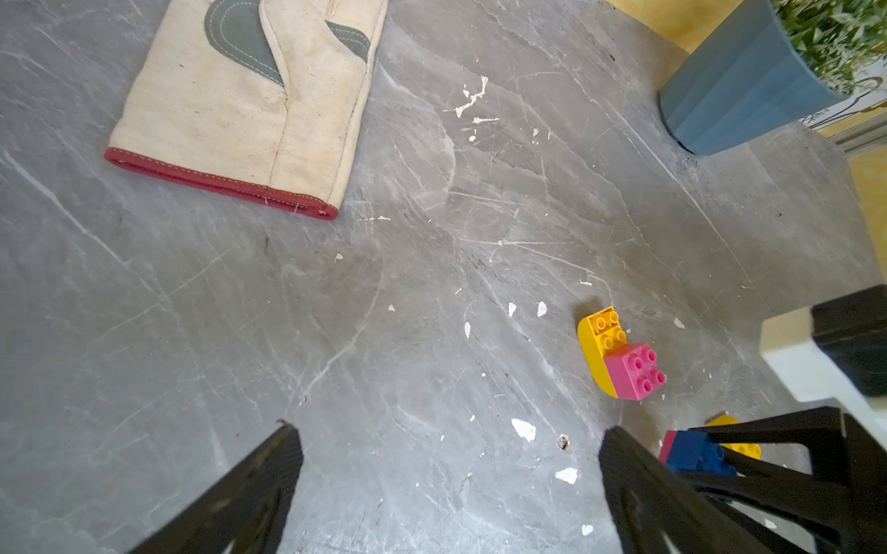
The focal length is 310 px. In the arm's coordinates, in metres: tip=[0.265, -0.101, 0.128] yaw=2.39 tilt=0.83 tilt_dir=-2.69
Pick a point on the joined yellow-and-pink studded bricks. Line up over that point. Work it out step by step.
Joined yellow-and-pink studded bricks: pixel (620, 356)
Going straight down, the gripper lands at: (379, 403)
Offset right in the image ≈ 0.176 m
Offset up in the image ≈ 0.028 m
Image right, in the arm's axes = (cos(yaw), sin(yaw)) = (cos(2.39), sin(2.39)) = (-0.731, 0.683)
Image up, in the arm's axes = (-sin(yaw), cos(yaw)) = (-0.683, -0.731)
Move = offset right × image right + offset up × image up = 0.176 × (-0.731, 0.683) + 0.028 × (-0.683, -0.731) = (-0.148, 0.100) m
Target = tip + move = (0.265, -0.101) + (-0.148, 0.100) = (0.117, -0.001) m
Length of the move = √((-0.148)² + 0.100²) = 0.179 m
Lined up already (within 0.02 m)? 0.179 ≥ 0.02, so no
